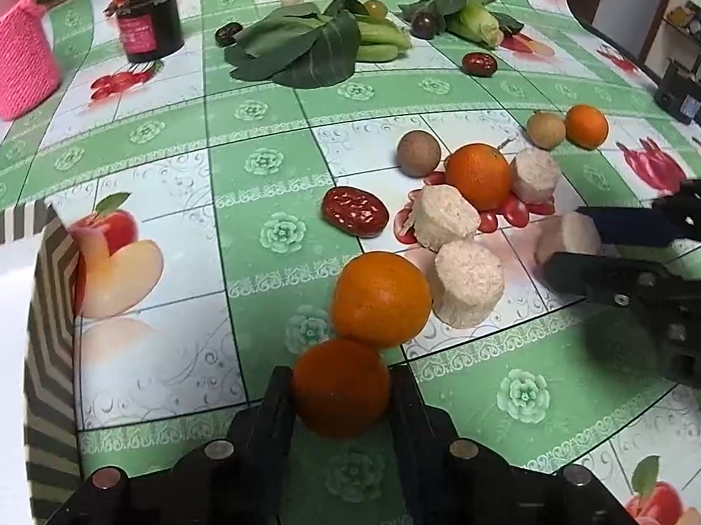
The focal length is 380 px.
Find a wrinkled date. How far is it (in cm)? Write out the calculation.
Pixel: (356, 210)
Endpoints: (324, 196), (385, 226)
Apparent span = √((385 - 324)² + (226 - 196)²) = 68 px
Physical span ≈ 2.9 cm
Depth = focal length × physical span / apparent span = 380 × 2.9 / 68 = 16.2 cm
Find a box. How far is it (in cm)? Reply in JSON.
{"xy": [48, 317], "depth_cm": 10.9}
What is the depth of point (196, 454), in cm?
7.5
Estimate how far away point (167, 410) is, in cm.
12.0
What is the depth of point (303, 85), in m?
0.228
